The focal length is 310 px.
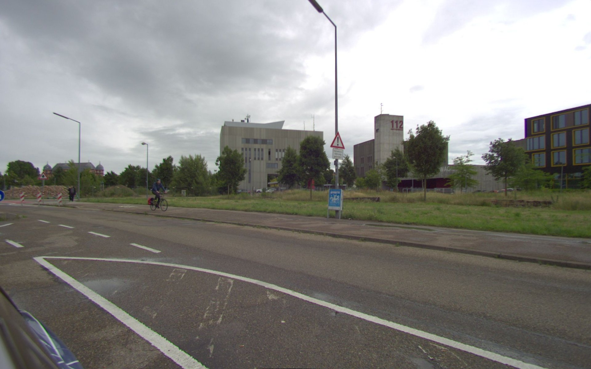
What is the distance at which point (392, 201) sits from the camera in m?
26.7

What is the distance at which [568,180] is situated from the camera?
56.9 m

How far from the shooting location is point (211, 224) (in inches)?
493

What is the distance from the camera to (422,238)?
7753 millimetres

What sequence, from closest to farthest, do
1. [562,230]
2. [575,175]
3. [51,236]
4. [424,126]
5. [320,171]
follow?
[562,230], [51,236], [424,126], [320,171], [575,175]

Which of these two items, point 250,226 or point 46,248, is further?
point 250,226

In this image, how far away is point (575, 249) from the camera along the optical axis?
614cm

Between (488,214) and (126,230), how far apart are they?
15413mm

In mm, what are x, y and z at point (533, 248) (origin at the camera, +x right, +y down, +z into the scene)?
(4865, 1281, 6165)

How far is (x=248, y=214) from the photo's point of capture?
653 inches

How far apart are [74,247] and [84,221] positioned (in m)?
7.49

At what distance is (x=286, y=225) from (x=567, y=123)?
229 ft

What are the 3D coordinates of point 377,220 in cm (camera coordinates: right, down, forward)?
(343, 143, 1217)

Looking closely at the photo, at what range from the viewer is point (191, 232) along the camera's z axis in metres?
10.2

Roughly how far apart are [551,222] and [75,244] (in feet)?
48.5

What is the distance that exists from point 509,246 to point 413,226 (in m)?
3.93

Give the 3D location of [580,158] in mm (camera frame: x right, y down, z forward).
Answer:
(46229, -3839, 49044)

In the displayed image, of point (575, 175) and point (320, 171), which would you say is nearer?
point (320, 171)

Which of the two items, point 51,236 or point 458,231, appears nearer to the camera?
point 458,231

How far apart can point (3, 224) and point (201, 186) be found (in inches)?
1897

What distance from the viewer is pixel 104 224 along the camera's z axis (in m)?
13.2

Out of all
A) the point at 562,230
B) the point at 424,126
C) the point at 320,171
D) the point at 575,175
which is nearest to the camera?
the point at 562,230

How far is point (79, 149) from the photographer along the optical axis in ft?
108
